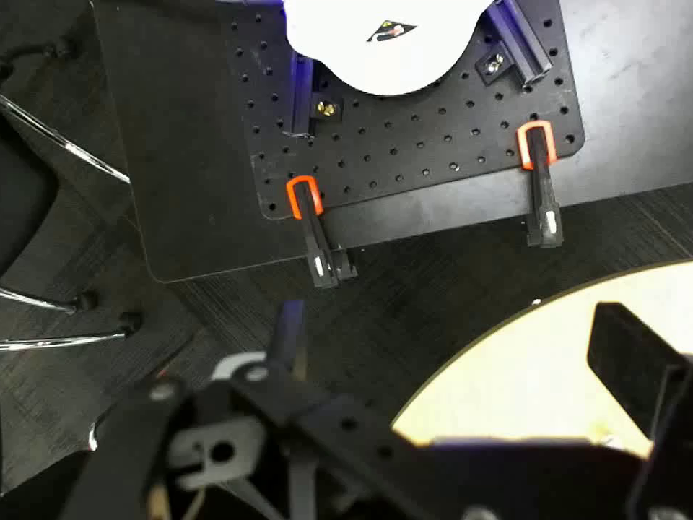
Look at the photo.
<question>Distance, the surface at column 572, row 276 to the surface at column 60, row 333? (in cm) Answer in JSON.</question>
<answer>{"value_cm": 138.6}</answer>
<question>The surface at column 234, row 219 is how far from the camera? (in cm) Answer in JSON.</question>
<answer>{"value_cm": 59.2}</answer>
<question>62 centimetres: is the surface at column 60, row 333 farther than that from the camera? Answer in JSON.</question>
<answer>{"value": true}</answer>
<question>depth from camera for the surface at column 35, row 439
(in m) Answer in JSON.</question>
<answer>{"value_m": 1.554}</answer>
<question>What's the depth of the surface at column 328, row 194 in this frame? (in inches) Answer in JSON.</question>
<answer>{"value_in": 21.6}</answer>
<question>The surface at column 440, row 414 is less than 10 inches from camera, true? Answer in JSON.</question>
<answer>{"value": false}</answer>
